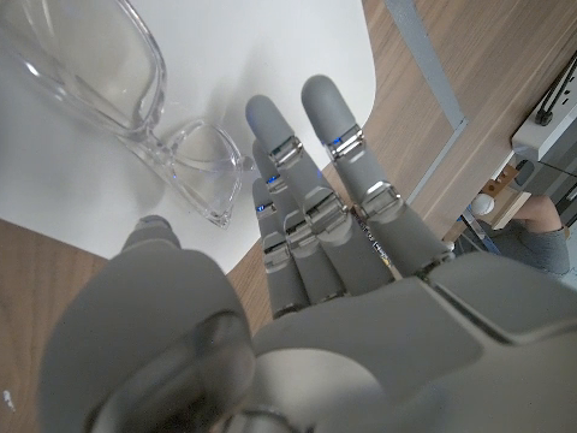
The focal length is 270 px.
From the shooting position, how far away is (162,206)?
0.157m

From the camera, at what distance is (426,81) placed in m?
0.277

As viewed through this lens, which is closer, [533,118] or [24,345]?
[24,345]

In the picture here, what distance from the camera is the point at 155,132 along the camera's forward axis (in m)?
0.135

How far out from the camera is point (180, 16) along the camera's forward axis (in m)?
0.120

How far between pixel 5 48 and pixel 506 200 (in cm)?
128.9

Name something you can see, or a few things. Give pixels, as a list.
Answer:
- clear plastic glasses (146, 101)

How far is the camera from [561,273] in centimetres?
119.8

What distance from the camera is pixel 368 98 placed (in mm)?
202

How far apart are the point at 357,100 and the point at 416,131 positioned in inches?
5.99

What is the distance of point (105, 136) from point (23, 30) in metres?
0.041

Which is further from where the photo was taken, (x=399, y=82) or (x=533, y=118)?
(x=533, y=118)

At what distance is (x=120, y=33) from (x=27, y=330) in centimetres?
18.5

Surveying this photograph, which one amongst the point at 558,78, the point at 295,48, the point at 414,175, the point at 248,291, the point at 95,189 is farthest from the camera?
the point at 558,78

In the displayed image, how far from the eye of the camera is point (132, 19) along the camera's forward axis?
4.30 inches

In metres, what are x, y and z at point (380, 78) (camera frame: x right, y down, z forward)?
(0.077, -0.107, 0.237)

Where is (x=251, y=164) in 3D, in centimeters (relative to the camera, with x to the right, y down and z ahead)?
(-2.5, -3.2, 17.8)

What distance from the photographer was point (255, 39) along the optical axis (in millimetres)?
140
